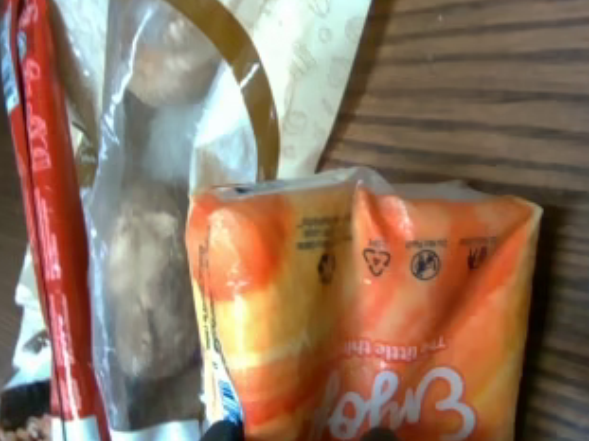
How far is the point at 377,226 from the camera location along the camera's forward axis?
89mm

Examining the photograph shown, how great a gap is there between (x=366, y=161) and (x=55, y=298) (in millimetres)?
82

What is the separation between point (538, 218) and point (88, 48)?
114mm

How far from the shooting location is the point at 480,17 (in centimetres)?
10.9

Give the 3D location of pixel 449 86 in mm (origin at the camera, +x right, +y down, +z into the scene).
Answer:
(29, -25, 115)

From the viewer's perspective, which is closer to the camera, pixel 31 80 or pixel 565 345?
pixel 565 345

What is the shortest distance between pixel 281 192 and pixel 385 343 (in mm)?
27

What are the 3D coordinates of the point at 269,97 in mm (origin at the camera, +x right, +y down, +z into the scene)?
(-5, -24, 123)

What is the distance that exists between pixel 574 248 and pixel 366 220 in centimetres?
3.8

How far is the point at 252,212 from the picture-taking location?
0.268 feet

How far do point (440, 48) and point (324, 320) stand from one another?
0.193 feet

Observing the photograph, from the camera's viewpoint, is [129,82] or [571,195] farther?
[129,82]

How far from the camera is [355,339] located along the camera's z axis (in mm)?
90

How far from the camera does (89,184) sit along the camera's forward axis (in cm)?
15.2

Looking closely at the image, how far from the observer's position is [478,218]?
0.305 feet

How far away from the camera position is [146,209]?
0.142 meters

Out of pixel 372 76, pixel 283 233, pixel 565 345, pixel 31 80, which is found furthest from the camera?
pixel 31 80

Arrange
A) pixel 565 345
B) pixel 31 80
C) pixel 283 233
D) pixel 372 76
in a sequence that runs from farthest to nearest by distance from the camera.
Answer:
pixel 31 80
pixel 372 76
pixel 565 345
pixel 283 233

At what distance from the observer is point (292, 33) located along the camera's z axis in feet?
0.387

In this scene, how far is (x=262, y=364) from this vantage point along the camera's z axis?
0.083 meters

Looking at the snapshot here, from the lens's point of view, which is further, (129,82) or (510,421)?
(129,82)

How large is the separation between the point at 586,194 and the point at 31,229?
0.432 ft

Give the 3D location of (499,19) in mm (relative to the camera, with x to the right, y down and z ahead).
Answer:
(36, -35, 107)
